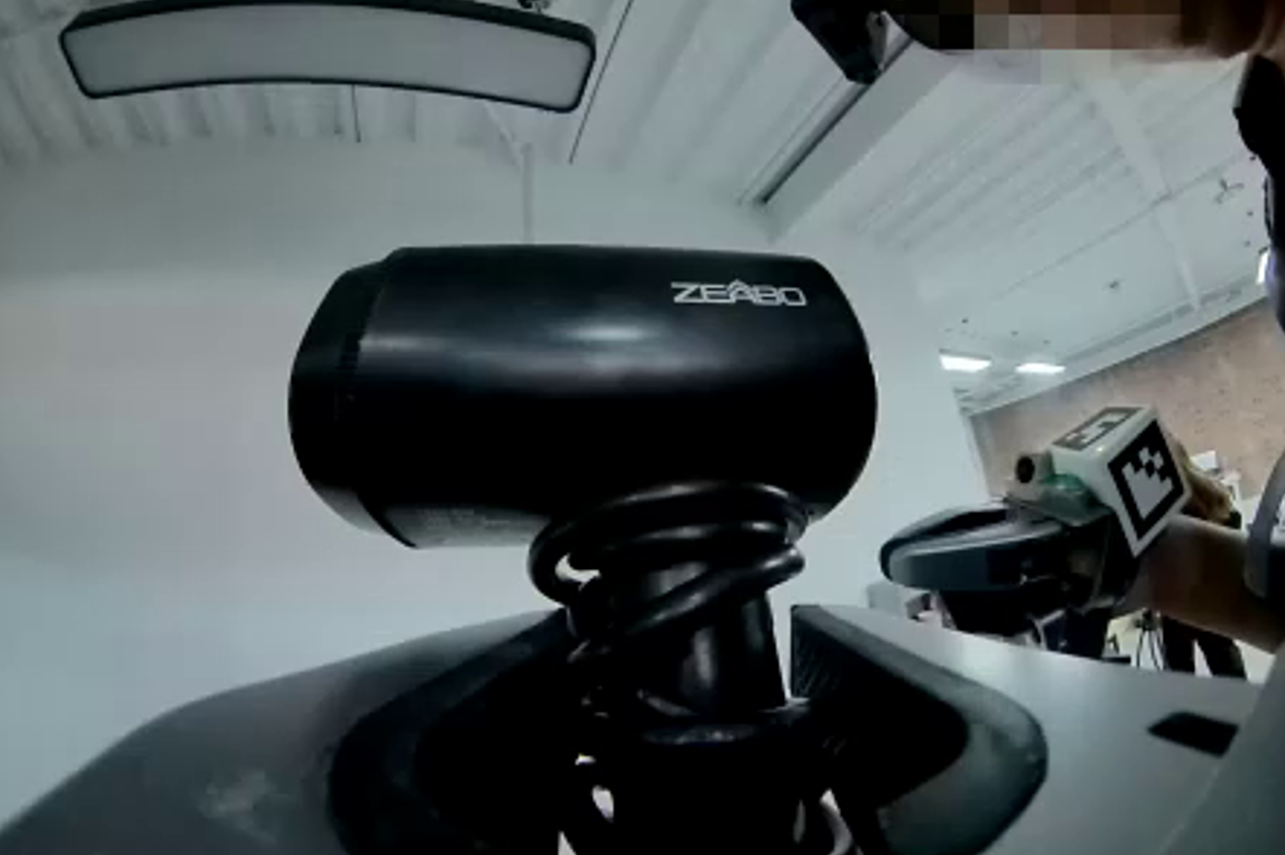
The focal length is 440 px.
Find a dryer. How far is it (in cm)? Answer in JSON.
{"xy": [588, 396], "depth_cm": 9.3}
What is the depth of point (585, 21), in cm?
91.7
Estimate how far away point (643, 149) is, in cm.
138.0
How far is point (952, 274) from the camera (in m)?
2.22
